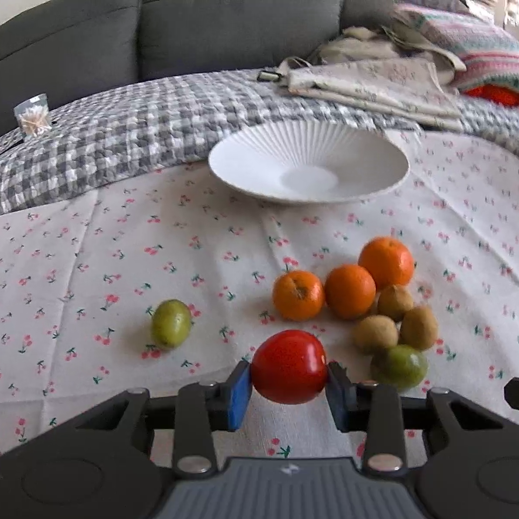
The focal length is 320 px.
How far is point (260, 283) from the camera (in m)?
0.25
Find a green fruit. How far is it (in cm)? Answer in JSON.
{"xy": [171, 325], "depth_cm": 19.9}
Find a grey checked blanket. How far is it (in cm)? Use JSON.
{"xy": [125, 132], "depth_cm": 36.1}
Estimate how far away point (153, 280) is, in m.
0.25
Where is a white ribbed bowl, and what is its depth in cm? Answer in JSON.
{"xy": [280, 162], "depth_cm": 36.4}
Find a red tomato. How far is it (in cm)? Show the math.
Position in the image: (289, 364)
Opposite edges: (251, 367), (326, 367)
Size in the image = 326 - 251 = 75 px
Actual size: about 3.2 cm
Distance = focal length * actual size / size in the image = 320 * 3.2 / 75 = 13.7 cm
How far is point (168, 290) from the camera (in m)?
0.24
